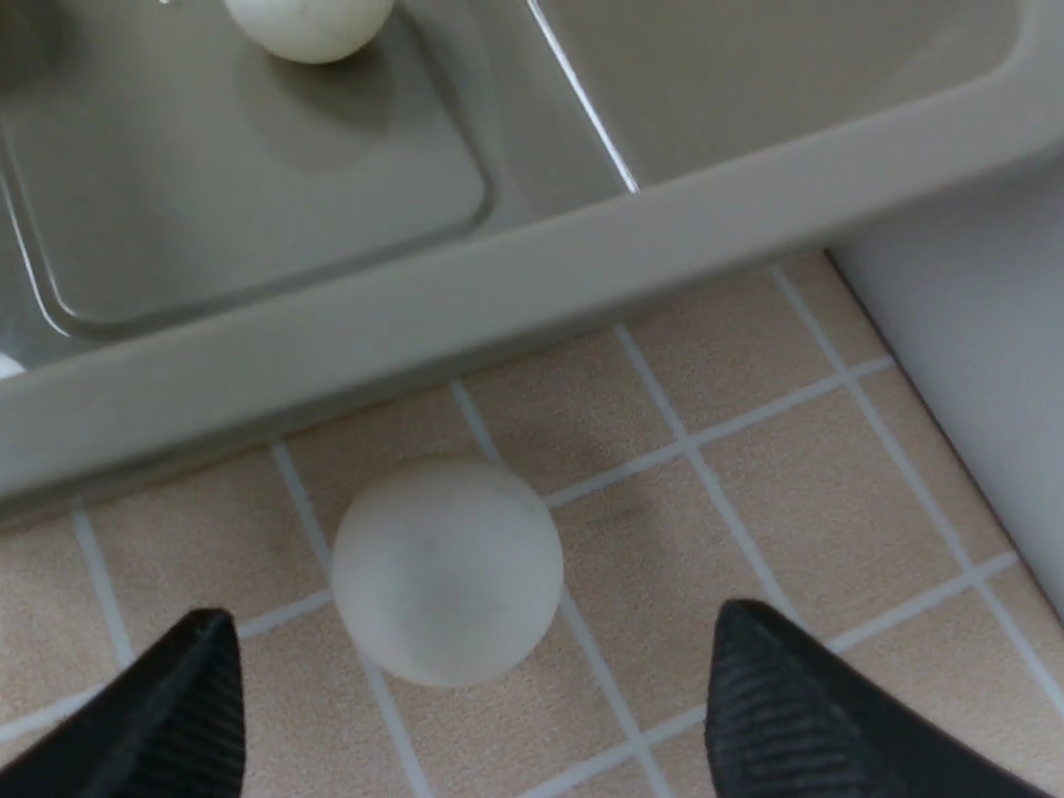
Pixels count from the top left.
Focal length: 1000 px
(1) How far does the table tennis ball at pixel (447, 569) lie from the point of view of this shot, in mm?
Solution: 155 millimetres
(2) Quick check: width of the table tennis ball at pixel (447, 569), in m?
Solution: 0.037 metres
